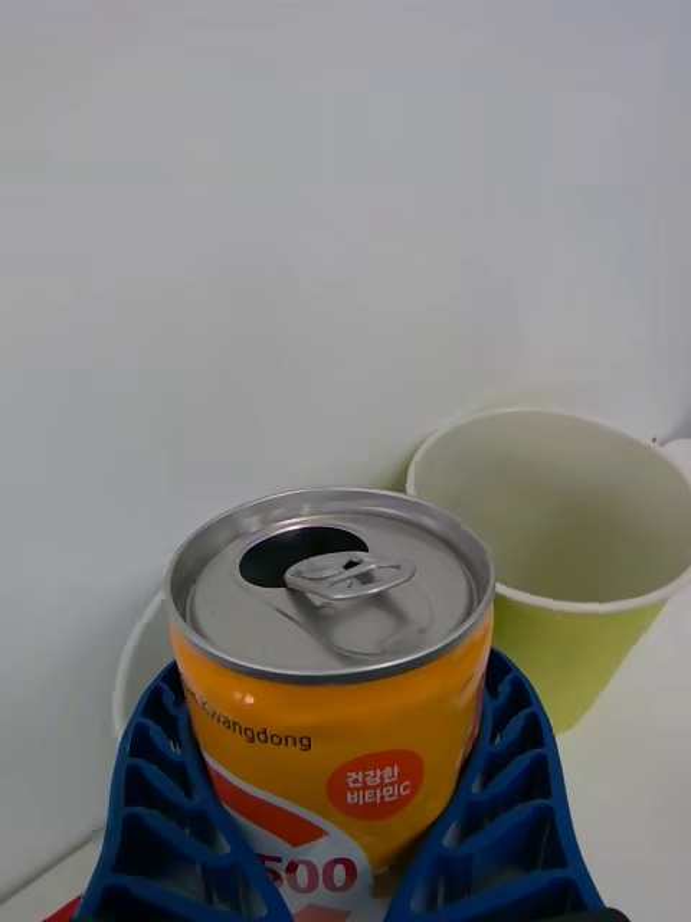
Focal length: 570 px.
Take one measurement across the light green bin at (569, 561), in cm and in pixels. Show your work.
Real size: about 20.3 cm
Edge pixels: (488, 410), (642, 635)
Size in the image = sqrt((642 - 488)^2 + (635 - 410)^2) = 273 px
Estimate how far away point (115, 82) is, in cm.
23.7
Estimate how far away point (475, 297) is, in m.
0.414
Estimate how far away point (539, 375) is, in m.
0.506
